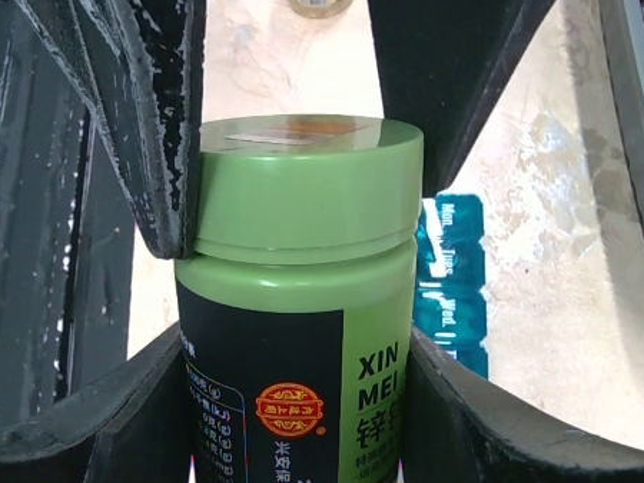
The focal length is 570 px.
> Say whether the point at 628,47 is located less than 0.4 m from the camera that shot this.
Yes
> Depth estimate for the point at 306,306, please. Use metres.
0.094 m
